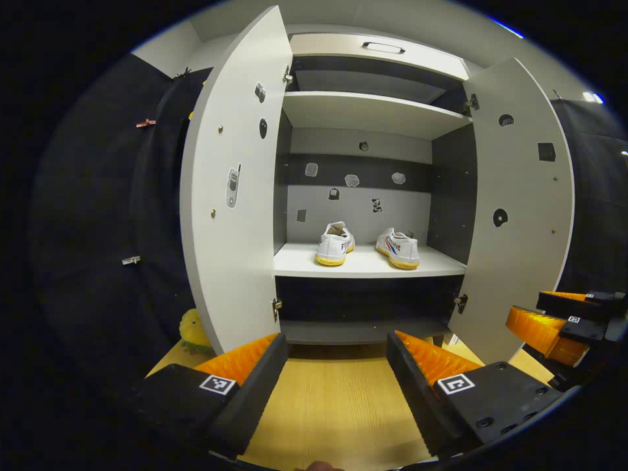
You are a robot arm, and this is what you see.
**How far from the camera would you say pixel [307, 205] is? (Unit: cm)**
Maybe 68.2 centimeters.

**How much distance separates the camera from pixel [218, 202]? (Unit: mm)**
That's 201 millimeters.

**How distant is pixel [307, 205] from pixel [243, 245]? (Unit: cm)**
Best guess: 43.3 centimeters.

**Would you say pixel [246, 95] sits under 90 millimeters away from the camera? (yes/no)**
No

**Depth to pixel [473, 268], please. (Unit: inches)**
Roughly 14.6 inches.

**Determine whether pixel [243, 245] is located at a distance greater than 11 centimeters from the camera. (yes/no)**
Yes

